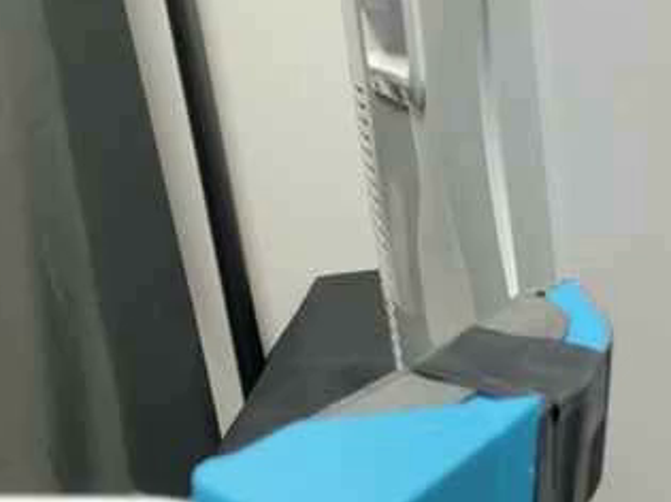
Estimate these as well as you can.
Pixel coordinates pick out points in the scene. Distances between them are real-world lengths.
Prompt: Tell me the distance between point <171, 298> and point <90, 400>. Roughly is fine.
Response: 0.11 metres

Prompt: Checking: how far is point <165, 364> from my camera right now? Roughly is fine.
Response: Maybe 0.85 metres.

Prompt: From this vantage point, how far off is point <150, 201>? Roughly is fine.
Response: Estimated at 0.82 metres.

Prompt: How far from the camera would you say point <90, 400> is? Roughly is fine.
Response: Estimated at 0.85 metres.

Prompt: Give me the depth of point <235, 162>. Roughly is fine.
Response: That's 0.84 metres.

Prompt: If I drew a straight line from point <235, 162> to point <177, 60>, how long would it be? Roughly is fine.
Response: My estimate is 0.10 metres.

Prompt: What is the depth value of point <177, 60>? Roughly is fine.
Response: Approximately 0.81 metres.

Prompt: How far from the camera would you say point <171, 298> is? Roughly is fine.
Response: Depth: 0.84 metres.

